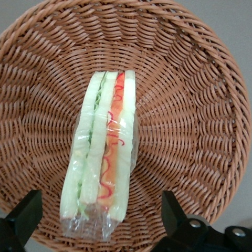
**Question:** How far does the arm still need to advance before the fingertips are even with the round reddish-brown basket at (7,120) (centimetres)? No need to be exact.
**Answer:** It's 9 centimetres.

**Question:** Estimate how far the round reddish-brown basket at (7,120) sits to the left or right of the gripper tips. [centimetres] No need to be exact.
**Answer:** Looks like 12 centimetres left.

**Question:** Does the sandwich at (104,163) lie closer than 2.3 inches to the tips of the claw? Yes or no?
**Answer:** Yes.

